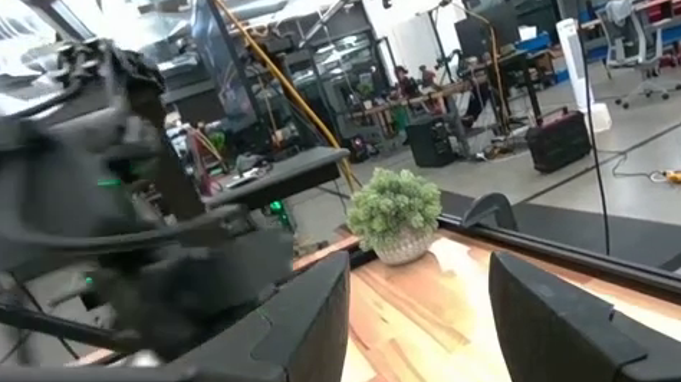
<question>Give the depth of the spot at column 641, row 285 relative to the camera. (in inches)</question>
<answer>18.5 inches.</answer>
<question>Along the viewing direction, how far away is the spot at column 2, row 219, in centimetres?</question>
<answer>23.8 centimetres.</answer>
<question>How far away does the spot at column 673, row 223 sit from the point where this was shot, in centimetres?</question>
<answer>220.6 centimetres.</answer>
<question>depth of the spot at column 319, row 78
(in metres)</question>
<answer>5.199 metres.</answer>
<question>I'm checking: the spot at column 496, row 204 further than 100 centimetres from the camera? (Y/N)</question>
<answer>N.</answer>
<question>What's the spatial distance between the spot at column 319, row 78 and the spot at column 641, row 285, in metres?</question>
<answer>4.948 metres.</answer>
